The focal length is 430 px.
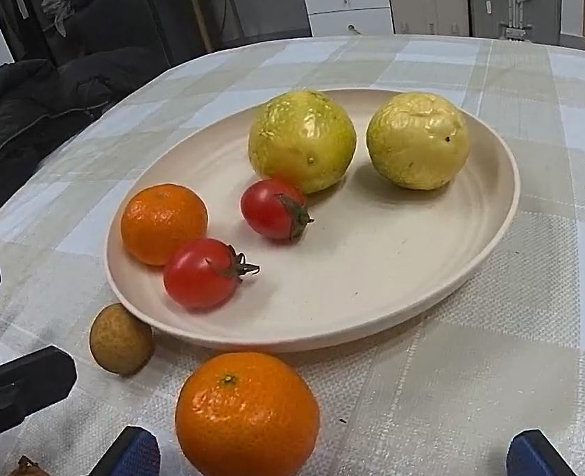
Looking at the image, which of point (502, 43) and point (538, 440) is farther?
point (502, 43)

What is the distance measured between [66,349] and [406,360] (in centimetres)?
17.8

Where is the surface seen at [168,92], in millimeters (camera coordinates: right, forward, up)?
(-156, 502, 187)

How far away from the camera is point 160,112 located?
1.464ft

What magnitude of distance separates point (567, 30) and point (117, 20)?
2.499 meters

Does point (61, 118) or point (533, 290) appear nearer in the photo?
point (533, 290)

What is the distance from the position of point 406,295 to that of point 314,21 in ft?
7.410

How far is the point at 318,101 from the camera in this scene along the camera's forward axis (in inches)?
8.61

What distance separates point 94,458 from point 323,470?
0.332 ft

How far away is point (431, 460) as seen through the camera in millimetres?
121

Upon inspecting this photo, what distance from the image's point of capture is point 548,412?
0.397 ft

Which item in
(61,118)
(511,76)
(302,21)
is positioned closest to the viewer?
(511,76)

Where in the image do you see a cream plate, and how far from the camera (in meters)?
(423, 267), 0.182 meters

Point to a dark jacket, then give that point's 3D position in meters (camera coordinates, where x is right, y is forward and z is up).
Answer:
[14,128], at (-0.536, 0.679, 0.236)

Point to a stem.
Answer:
[28, 463]

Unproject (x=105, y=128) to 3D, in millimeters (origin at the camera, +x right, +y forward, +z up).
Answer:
(-228, 475, 141)

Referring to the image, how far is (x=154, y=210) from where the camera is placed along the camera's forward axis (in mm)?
205

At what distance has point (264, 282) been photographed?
0.652 feet

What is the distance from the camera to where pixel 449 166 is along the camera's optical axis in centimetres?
19.6

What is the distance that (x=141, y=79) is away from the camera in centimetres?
97.2

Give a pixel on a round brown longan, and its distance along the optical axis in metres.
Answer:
(121, 338), 0.168 metres
